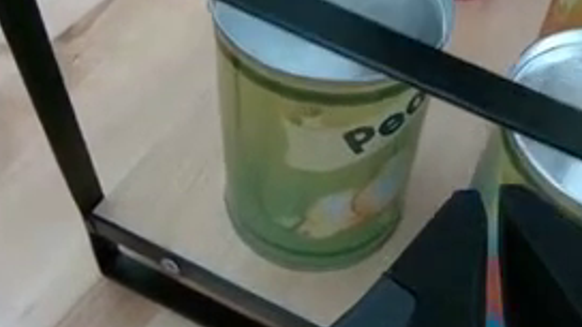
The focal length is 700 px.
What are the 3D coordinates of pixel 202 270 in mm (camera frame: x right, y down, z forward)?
(-29, 37, 256)

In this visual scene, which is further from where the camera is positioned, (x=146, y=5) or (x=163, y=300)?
(x=146, y=5)

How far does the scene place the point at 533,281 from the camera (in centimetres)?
7.8

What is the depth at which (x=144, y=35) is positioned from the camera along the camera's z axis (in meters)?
0.380

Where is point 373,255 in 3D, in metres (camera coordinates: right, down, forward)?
(0.031, 0.034, 0.260)

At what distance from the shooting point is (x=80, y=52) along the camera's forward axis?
0.373m

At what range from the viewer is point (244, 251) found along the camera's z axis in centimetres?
25.8

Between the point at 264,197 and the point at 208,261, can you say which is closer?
the point at 264,197

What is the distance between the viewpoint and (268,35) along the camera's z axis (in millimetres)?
180

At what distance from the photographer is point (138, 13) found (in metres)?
0.390

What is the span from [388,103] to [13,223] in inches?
7.58

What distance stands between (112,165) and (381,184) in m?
0.151

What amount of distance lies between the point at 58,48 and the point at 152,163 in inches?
5.04

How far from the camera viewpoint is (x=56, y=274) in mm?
302

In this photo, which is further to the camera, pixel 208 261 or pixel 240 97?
pixel 208 261

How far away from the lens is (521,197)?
3.77 inches

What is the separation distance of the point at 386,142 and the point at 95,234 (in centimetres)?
13.0
